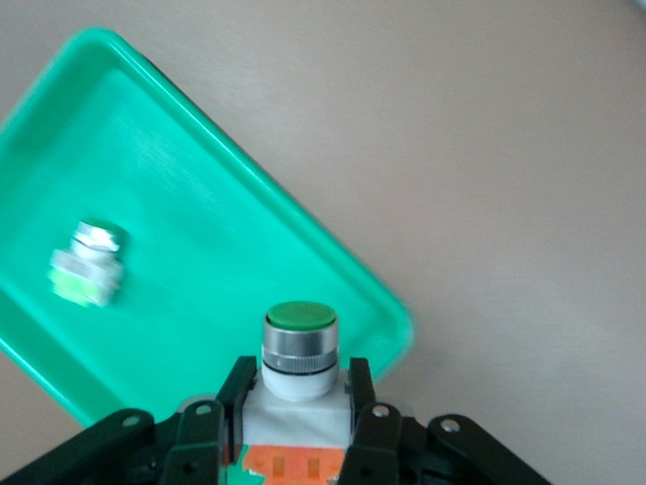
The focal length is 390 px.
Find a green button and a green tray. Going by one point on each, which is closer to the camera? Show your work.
Green button: at (295, 315), depth ≈ 13.4 cm
Green tray: at (104, 141), depth ≈ 31.3 cm
Comparison: 13.4 < 31.3
Closer to the camera: green button
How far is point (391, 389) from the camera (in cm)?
32.1
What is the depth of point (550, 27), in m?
0.279
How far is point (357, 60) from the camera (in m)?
0.292
